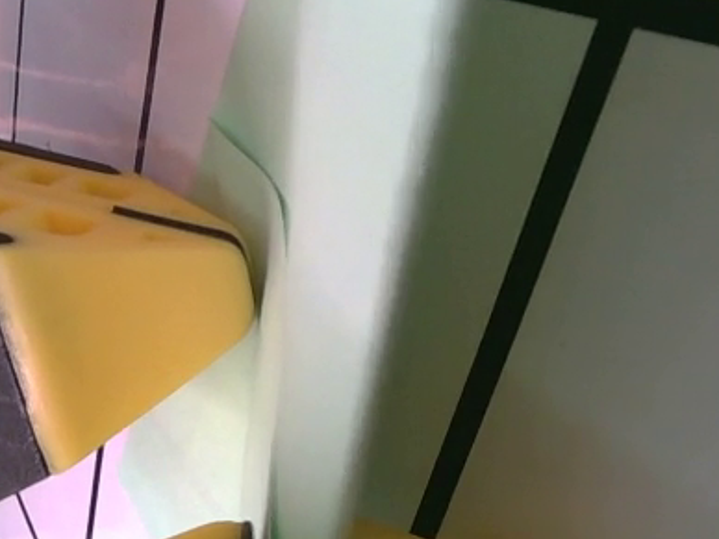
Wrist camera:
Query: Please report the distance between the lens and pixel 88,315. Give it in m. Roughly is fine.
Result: 0.10 m, roughly.
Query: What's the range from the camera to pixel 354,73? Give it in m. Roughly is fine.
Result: It's 0.09 m away.
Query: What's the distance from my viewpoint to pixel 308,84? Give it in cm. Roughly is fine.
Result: That's 10 cm.
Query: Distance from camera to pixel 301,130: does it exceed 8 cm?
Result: yes
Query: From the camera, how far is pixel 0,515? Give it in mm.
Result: Somewhere near 280 mm.
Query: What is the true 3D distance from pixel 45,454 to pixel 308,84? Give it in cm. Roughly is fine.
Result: My estimate is 6 cm.
